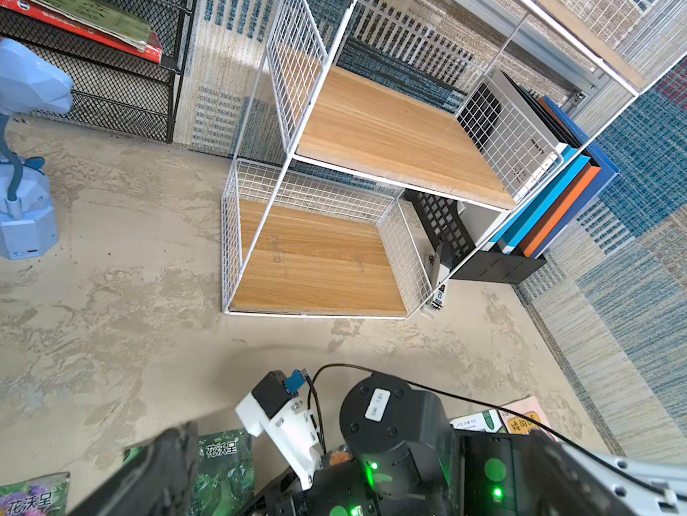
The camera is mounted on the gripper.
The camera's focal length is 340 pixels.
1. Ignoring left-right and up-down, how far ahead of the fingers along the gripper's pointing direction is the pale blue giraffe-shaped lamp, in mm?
I'd say 250 millimeters.
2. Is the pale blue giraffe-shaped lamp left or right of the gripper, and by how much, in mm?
328 millimeters to the left, roughly.
